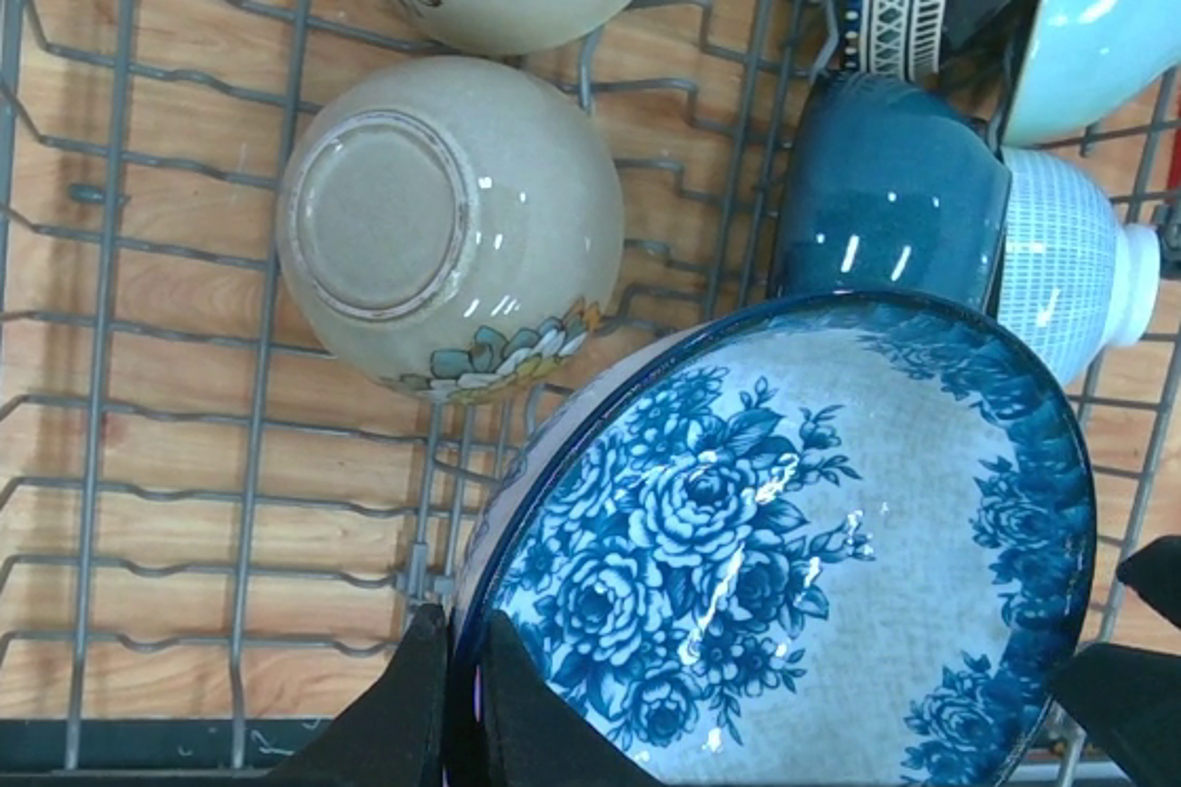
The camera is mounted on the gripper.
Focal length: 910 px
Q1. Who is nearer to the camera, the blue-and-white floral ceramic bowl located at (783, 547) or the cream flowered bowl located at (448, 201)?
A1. blue-and-white floral ceramic bowl

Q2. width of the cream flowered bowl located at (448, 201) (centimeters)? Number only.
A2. 10.6

